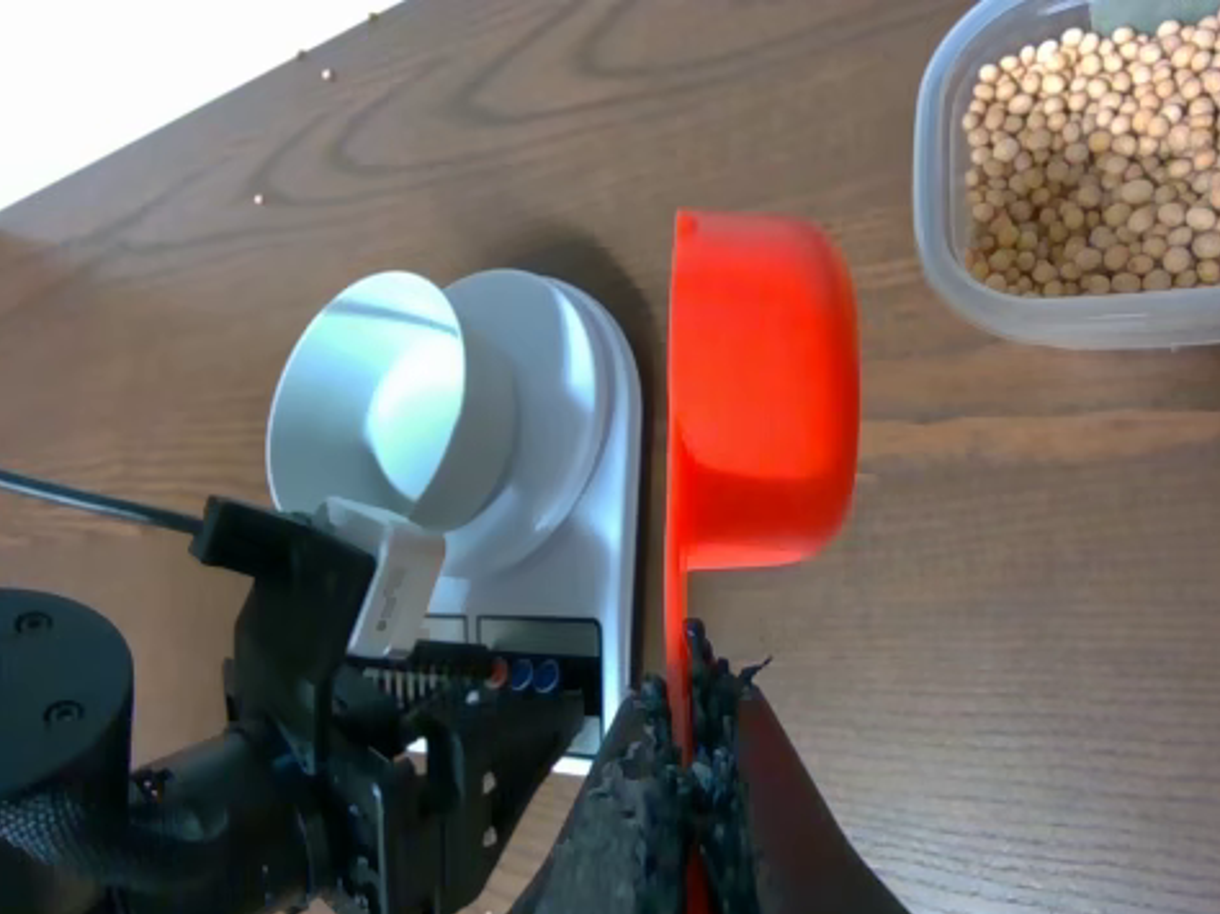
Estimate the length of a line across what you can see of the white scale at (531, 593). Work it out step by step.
Physical size ≈ 15.7 cm
Edge pixels: (273, 499), (635, 517)
Apparent size = √((635 - 273)² + (517 - 499)²) = 362 px
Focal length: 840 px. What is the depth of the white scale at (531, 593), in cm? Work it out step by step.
Depth = focal length · physical size / apparent size = 840 · 15.7 / 362 = 36.4 cm
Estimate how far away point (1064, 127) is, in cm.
25.0
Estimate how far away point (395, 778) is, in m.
0.24
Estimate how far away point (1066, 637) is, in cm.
26.7
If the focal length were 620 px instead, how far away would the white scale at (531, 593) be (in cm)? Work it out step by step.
Depth = focal length · physical size / apparent size = 620 · 15.7 / 362 = 26.9 cm
